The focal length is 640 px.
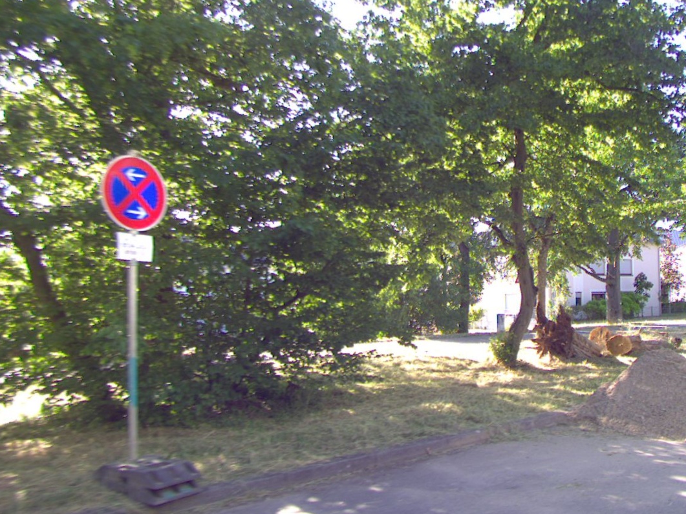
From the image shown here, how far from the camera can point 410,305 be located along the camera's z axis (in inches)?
1064

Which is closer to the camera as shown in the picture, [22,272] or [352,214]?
[22,272]

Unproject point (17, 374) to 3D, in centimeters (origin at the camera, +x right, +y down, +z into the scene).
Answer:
(-353, 125, 741)

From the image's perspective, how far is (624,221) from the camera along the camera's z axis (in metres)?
13.3

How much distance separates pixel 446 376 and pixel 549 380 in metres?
2.10

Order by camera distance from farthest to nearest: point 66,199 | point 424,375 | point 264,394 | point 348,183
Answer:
point 424,375
point 264,394
point 348,183
point 66,199

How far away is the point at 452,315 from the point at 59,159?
22639 mm

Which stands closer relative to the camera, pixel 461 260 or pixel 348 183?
pixel 348 183

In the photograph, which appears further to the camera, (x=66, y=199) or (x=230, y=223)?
(x=230, y=223)

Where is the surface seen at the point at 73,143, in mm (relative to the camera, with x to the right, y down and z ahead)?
(-3011, -1227, 7666)

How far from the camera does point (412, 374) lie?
12.1 metres

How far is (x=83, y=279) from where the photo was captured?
28.6 ft

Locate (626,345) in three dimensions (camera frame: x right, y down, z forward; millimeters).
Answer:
(6356, 1906, 13745)

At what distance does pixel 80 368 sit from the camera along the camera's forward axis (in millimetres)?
7663

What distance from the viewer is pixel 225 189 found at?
292 inches

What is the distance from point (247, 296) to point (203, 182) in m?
1.87

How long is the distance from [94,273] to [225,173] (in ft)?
11.4

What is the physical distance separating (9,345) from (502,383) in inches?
270

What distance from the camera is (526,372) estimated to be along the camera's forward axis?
11.6 m

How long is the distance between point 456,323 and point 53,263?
2053 cm

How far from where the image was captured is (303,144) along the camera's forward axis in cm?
819

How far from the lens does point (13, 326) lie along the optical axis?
822 cm

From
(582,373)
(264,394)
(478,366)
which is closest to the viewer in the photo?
(264,394)
